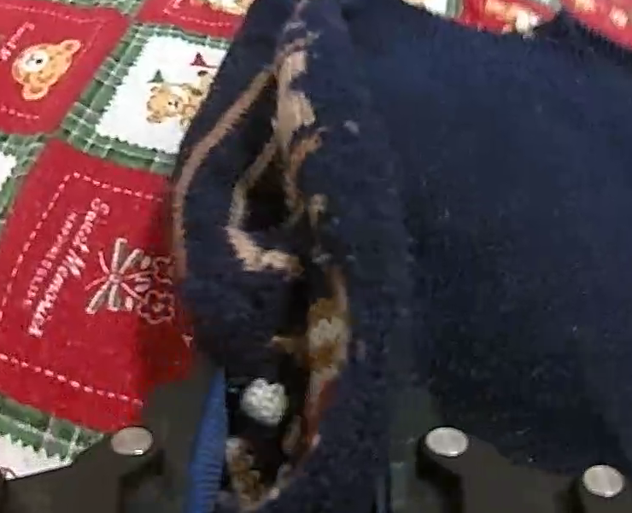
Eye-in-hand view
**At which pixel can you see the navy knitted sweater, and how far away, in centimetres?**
[605, 227], 17.6 cm

